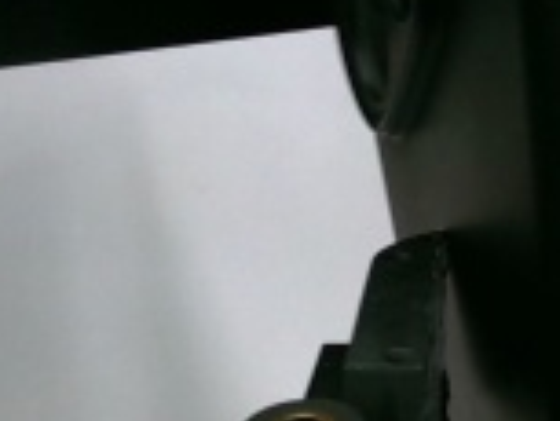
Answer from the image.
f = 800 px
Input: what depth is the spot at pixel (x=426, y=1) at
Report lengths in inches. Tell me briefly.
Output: Maybe 3.5 inches.
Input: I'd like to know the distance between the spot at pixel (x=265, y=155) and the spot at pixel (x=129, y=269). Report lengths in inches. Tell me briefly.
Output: Straight line: 3.6 inches.
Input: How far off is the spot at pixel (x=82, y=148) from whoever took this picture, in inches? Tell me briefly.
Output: Looks like 16.5 inches.
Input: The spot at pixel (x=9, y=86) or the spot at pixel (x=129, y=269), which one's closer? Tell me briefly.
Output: The spot at pixel (x=129, y=269) is closer.
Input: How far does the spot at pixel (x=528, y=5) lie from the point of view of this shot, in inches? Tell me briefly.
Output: Its depth is about 2.6 inches.
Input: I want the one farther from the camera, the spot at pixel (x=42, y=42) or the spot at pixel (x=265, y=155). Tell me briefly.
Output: Looks like the spot at pixel (x=42, y=42).
